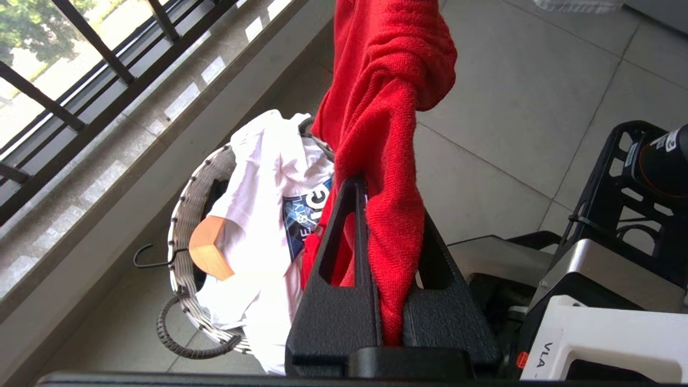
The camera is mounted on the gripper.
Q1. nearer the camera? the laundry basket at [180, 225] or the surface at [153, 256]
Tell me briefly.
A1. The nearer one is the laundry basket at [180, 225].

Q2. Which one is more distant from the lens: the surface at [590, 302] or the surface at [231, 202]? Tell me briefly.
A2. the surface at [231, 202]

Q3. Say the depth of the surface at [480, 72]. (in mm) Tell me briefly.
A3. The surface at [480, 72] sits about 1104 mm away.

